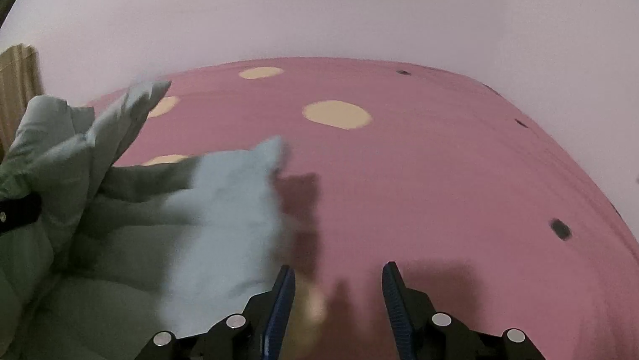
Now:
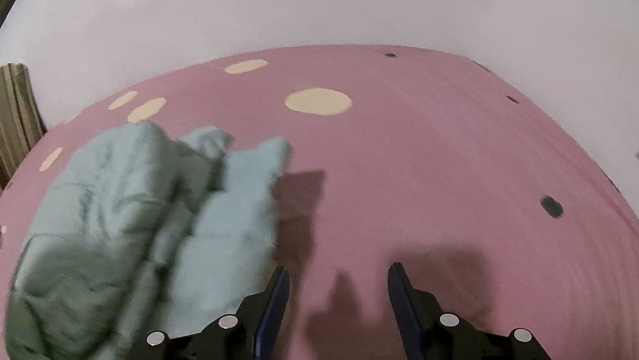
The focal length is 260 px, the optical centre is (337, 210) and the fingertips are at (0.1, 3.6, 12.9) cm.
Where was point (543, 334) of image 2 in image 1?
[546, 347]
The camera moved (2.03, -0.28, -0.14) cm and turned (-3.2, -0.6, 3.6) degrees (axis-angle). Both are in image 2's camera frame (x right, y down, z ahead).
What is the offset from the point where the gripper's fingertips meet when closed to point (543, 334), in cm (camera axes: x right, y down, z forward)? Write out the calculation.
Match in image 1: (546, 347)
Lens distortion: too large to triangulate
Depth ≈ 15.3 cm
Right of the camera ≈ 17.9 cm
Down from the camera ≈ 10.8 cm
From the fingertips = (right, down, depth) - fingertips = (17.9, 10.8, 15.3) - (0.1, 3.6, 12.9) = (17.8, 7.2, 2.4) cm
Would the fingertips close on that exact spot? no
